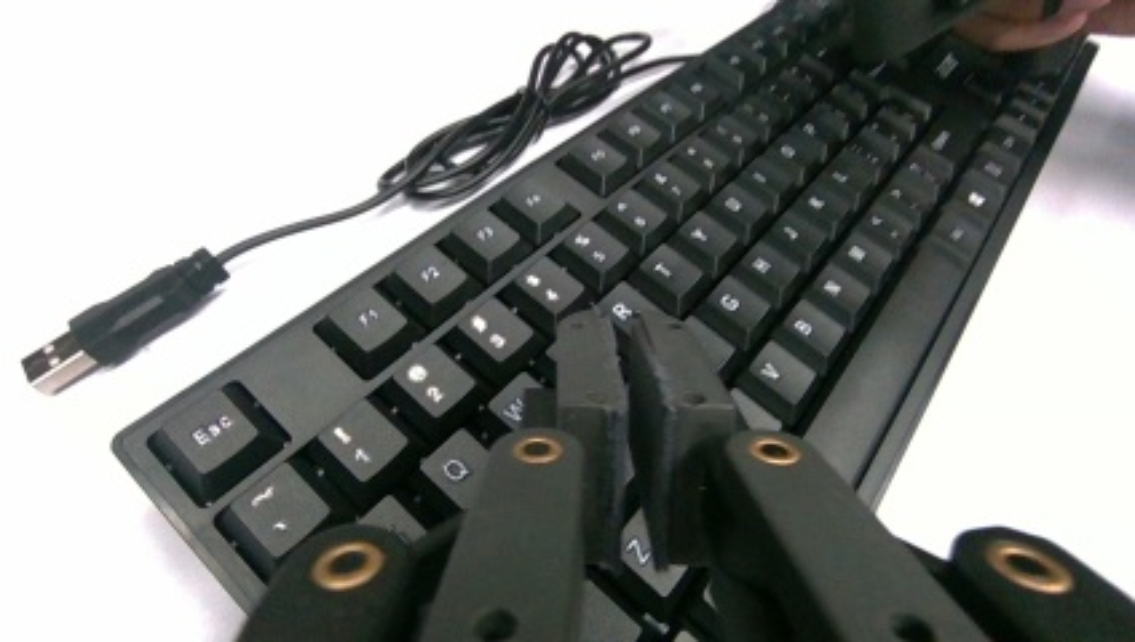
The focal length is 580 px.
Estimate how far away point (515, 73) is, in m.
0.23
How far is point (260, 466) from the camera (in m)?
0.11
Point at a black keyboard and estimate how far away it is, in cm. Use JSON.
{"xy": [782, 204], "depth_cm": 18.5}
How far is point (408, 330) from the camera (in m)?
0.13
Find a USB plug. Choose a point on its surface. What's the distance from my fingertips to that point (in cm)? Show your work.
Where the fingertips would meet: pixel (616, 359), depth ≈ 11.4 cm
USB plug: pixel (119, 325), depth ≈ 13.5 cm
Forward = object depth - fingertip depth = 13.5 - 11.4 = 2.1 cm
Right of the fingertips ≈ -11.5 cm
Down from the fingertips ≈ -0.7 cm
Straight-line distance = √(forward² + right² + down²) = √(2.1² + (-11.5)² + (-0.7)²) = 11.7 cm
